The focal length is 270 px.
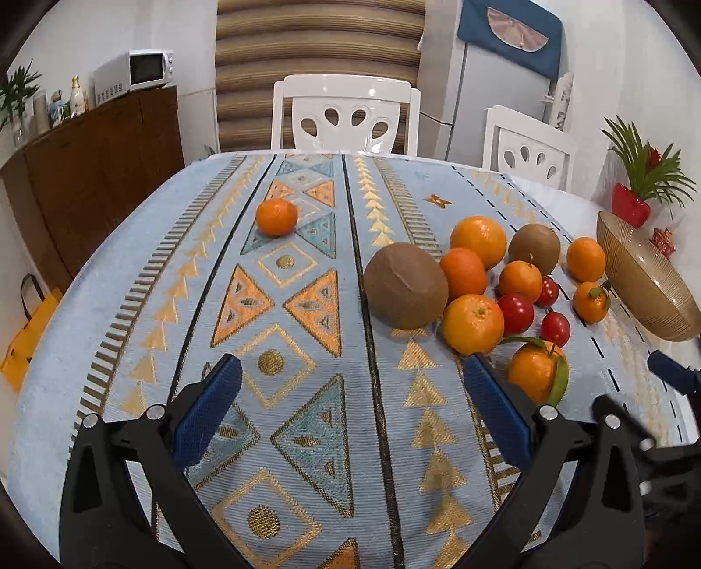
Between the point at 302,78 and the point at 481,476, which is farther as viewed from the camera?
the point at 302,78

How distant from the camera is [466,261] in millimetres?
189

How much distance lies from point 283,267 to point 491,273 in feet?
0.658

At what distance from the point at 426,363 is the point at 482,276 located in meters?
0.079

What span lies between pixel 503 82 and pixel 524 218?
0.947 metres

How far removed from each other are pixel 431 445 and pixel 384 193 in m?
0.316

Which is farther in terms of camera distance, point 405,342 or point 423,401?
point 405,342

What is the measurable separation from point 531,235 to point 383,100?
530 millimetres

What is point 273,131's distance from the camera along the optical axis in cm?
57.6

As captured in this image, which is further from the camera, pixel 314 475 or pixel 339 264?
pixel 339 264

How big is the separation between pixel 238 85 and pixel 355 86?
50.81 inches

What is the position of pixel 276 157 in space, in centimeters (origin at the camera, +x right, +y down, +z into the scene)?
(-13.9, -23.3, 45.8)

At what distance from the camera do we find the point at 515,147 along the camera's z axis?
0.579 m

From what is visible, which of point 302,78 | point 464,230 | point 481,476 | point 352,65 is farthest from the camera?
point 352,65

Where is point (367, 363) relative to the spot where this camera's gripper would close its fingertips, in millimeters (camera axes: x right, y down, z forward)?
(11, 18, 37)

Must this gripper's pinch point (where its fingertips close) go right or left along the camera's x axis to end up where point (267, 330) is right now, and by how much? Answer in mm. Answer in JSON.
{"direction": "left", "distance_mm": 58}

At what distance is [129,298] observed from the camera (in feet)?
0.602

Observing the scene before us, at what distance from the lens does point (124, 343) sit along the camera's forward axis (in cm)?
15.1

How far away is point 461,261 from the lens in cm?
19.0

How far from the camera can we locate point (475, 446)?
0.126 meters

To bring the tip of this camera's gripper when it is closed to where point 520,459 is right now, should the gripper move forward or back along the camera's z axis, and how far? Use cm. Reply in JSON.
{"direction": "back", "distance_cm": 7.5}

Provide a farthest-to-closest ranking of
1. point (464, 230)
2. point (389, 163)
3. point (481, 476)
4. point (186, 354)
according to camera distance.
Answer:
point (389, 163) > point (464, 230) > point (186, 354) > point (481, 476)

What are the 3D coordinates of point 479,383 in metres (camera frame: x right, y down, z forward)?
(0.052, 0.041, 0.094)

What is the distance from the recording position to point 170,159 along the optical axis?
1.245 meters

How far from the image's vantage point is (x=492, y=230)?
213mm

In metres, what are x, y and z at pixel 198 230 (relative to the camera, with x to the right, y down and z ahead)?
(-0.171, -0.057, 0.267)

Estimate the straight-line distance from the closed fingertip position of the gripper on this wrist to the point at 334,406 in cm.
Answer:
4.1
